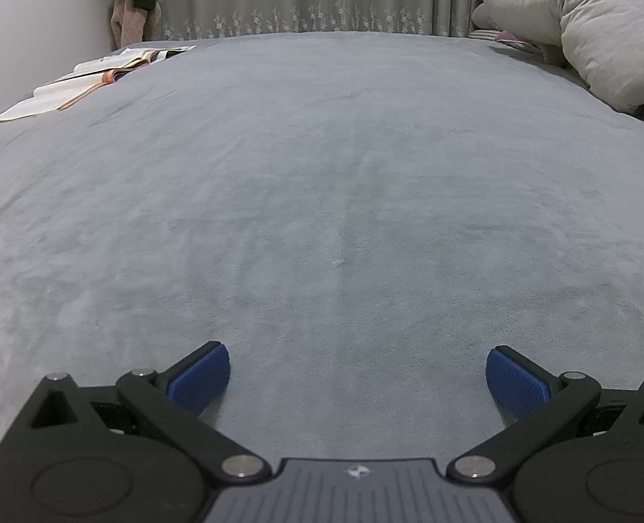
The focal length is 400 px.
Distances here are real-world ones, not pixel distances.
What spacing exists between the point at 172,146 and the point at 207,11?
2278mm

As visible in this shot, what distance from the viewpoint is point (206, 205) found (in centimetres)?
24.4

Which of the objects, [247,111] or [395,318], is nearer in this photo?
[395,318]

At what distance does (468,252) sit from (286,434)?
0.430ft

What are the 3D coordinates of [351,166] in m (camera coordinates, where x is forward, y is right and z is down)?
(0.279, 0.021, -0.068)

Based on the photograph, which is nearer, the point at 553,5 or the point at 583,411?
the point at 583,411

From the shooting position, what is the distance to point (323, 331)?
0.16m

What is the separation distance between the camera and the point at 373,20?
201.5 centimetres

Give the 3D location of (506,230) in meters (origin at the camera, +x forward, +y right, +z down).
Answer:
(0.211, 0.107, -0.018)

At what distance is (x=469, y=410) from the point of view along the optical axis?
0.12 meters

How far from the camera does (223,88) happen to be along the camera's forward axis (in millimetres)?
528

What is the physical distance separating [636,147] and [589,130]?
0.218ft

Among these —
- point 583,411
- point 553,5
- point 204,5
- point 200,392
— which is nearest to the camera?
point 583,411

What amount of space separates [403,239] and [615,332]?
0.392 feet

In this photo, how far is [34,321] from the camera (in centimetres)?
16.1

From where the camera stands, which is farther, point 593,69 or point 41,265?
point 593,69

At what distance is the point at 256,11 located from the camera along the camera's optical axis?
6.611ft

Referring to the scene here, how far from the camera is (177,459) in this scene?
0.06m

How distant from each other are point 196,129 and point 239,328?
0.938 feet

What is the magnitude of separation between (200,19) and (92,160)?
7.461 ft

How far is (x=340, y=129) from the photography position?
1.133 feet

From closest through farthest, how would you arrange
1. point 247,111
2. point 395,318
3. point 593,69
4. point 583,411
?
point 583,411
point 395,318
point 247,111
point 593,69

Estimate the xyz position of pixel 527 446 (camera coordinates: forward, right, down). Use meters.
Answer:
(0.061, 0.038, 0.036)
